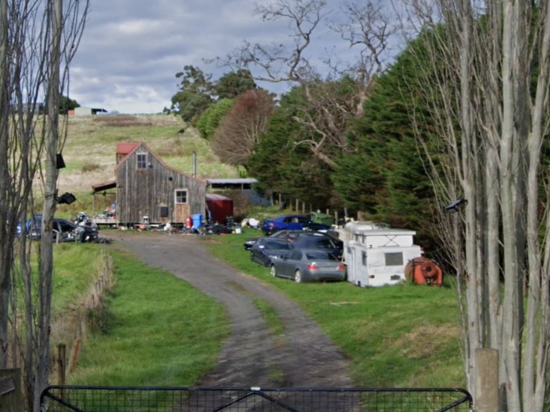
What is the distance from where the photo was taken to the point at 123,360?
17983 mm

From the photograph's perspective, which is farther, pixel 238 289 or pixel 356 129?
pixel 356 129

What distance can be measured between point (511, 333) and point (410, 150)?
26960mm

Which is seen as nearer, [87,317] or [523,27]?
[523,27]

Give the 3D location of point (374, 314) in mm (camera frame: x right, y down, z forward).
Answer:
(2931, 3202, 24631)

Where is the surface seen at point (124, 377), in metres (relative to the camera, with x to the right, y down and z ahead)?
(-2.83, 3.24, 15.72)

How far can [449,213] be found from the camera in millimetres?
11835

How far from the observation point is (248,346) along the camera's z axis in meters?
20.8

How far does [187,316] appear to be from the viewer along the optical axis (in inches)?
1021

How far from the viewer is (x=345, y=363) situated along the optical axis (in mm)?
18384

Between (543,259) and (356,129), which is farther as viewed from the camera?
(356,129)

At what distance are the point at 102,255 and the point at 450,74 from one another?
28.9m

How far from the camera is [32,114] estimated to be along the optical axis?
828 cm

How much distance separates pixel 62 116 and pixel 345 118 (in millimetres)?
38378

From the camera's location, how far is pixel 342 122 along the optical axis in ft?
159

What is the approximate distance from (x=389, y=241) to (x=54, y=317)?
14.4 metres

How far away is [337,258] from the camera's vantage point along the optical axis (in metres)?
36.6

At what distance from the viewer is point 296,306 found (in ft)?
91.6

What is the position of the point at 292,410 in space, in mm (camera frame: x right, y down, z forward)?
(162, 1901, 7776)

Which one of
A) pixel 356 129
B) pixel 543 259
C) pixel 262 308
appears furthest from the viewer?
pixel 356 129

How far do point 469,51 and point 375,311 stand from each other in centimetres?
1621

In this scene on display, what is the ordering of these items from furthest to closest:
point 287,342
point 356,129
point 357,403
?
point 356,129 > point 287,342 > point 357,403

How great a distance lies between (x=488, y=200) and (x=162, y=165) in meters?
48.3
